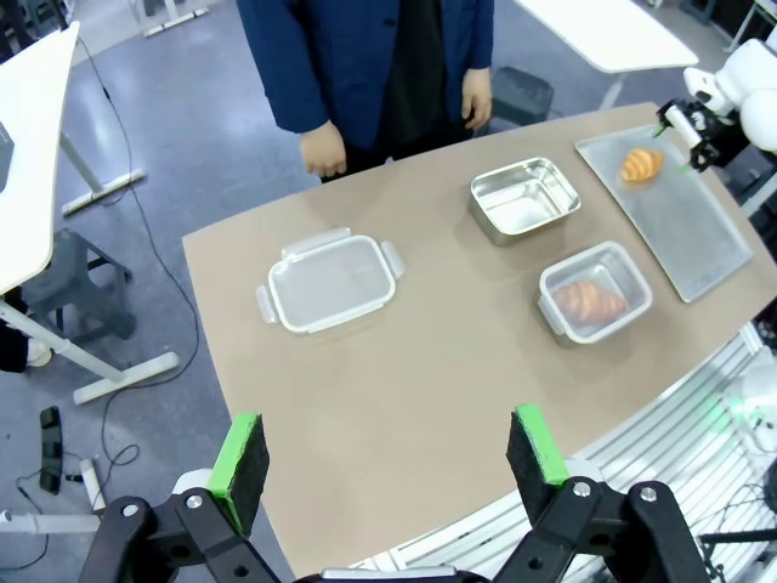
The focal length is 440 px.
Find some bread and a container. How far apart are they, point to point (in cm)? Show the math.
Bread: pixel (644, 163), depth ~ 79.7 cm
Container: pixel (516, 199), depth ~ 78.3 cm
Offset across the image ~ 32.1 cm
Depth offset = 79.7 - 78.3 = 1.4 cm
Straight-line distance = sqrt(offset across the image**2 + depth offset**2) = sqrt(32.1**2 + 1.4**2) = 32.1 cm
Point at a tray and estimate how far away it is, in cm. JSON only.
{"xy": [675, 213], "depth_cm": 80.0}
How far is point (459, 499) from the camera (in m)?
0.569
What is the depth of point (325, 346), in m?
0.653
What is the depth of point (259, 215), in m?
0.744
